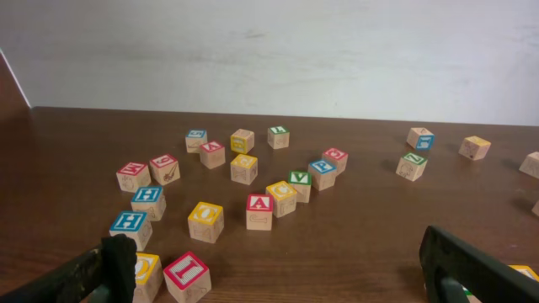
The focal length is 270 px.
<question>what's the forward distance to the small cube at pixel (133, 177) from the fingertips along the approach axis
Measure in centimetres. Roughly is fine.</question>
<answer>24 cm</answer>
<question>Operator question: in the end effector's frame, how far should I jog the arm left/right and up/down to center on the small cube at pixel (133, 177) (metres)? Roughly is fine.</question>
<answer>0.18 m to the left and 0.12 m down</answer>
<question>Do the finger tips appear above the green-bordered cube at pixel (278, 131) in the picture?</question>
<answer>No</answer>
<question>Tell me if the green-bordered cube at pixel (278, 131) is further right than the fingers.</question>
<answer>Yes</answer>
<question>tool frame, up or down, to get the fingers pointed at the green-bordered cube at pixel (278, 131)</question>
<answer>Down</answer>
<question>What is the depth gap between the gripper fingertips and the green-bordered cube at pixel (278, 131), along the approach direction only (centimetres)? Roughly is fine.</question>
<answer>38 cm</answer>
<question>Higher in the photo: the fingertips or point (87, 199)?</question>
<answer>Point (87, 199)</answer>
